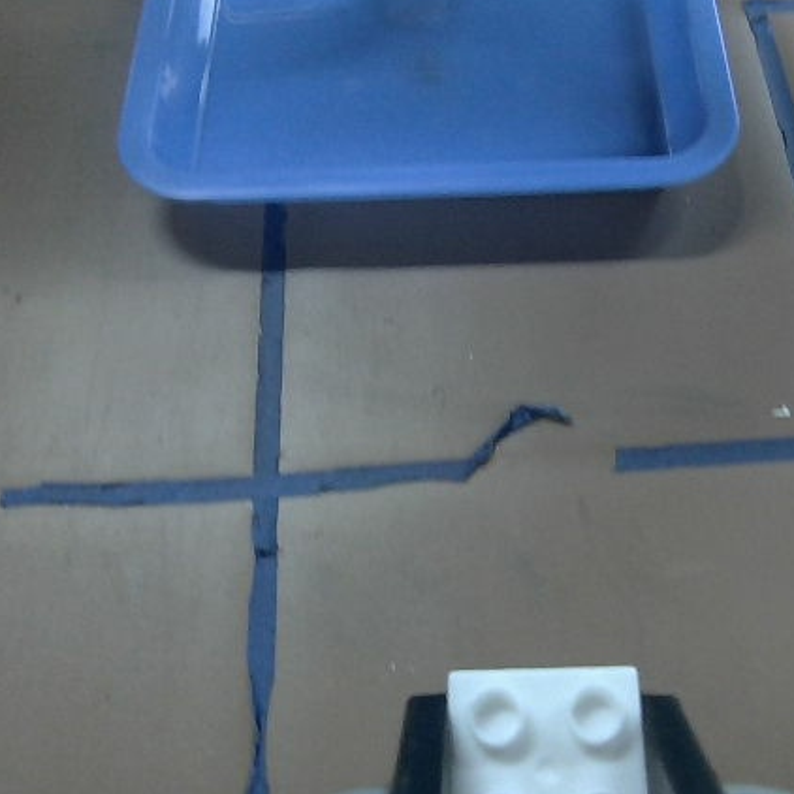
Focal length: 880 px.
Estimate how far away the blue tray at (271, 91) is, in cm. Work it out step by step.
Actual size ≈ 26.2 cm
Opposite edges: (128, 92), (730, 92)
Apparent size = 730 - 128 = 602 px
Distance = focal length * actual size / apparent size = 880 * 26.2 / 602 = 38.3 cm
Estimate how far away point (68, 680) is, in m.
0.305
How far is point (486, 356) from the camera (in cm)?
35.8
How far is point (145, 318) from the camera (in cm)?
36.9
